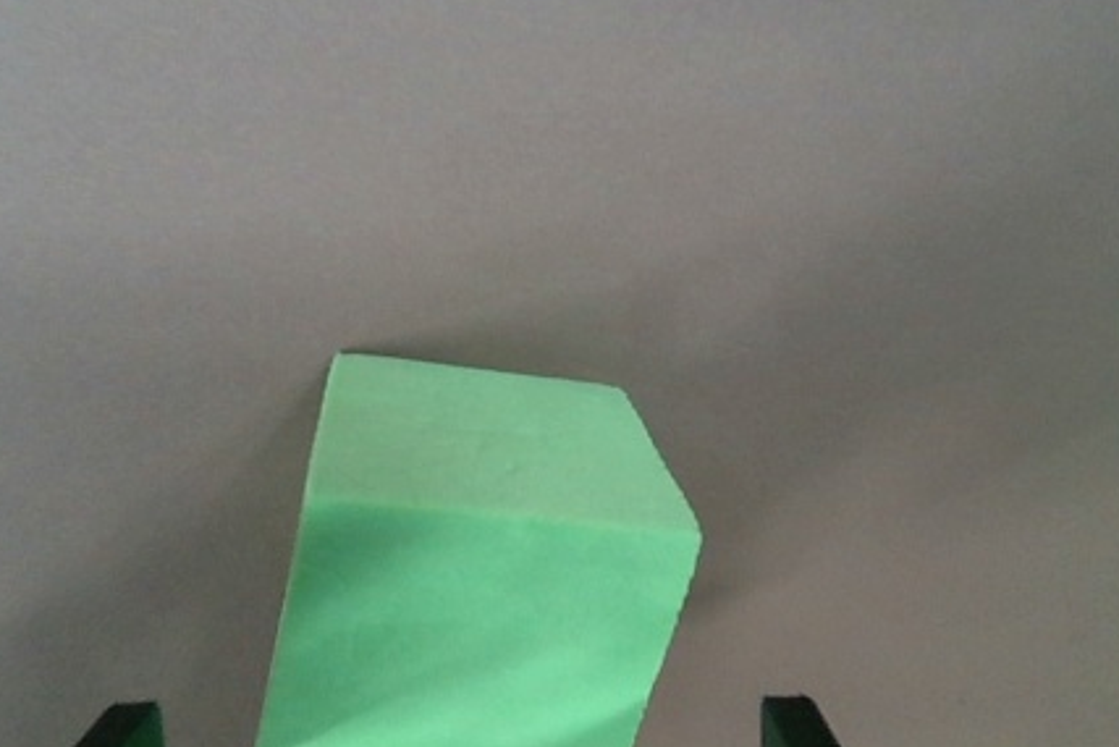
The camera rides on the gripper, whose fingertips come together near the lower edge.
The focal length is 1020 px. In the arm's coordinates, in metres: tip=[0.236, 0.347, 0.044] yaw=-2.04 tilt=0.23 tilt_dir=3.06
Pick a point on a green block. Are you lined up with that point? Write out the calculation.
Green block: at (475, 606)
Going straight down, the gripper lands at: (466, 714)
Offset right in the picture ≈ 0.002 m
Offset up in the picture ≈ 0.028 m
Picture right, in the arm's axes = (cos(yaw), sin(yaw)) = (cos(-2.04), sin(-2.04)) = (-0.452, -0.892)
Picture up, in the arm's axes = (-sin(yaw), cos(yaw)) = (0.892, -0.452)
Move = offset right * picture right + offset up * picture up = 0.002 * (-0.452, -0.892) + 0.028 * (0.892, -0.452) = (0.024, -0.014) m
New position = tip + move = (0.236, 0.347) + (0.024, -0.014) = (0.260, 0.333) m
Length of the move = sqrt(0.024^2 + (-0.014)^2) = 0.028 m
Lined up (within 0.02 m)? 0.028 >= 0.02, so no
